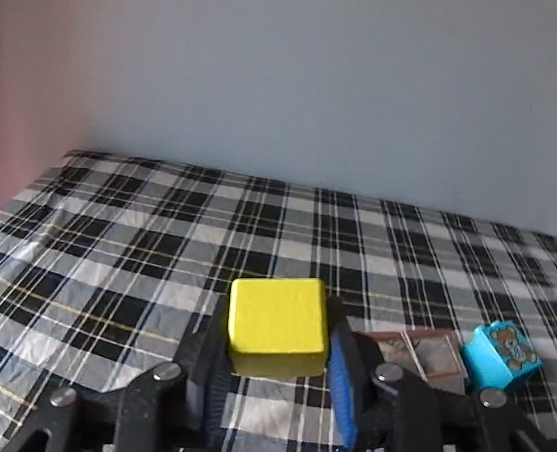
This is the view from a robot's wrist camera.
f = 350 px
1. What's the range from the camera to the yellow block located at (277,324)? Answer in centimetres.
9.9
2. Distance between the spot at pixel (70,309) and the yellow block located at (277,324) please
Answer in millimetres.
159
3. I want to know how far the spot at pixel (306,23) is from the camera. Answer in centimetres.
28.2
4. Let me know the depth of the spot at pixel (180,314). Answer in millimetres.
202
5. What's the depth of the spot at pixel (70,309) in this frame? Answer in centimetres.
18.7
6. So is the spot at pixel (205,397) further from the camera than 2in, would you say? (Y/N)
Y.
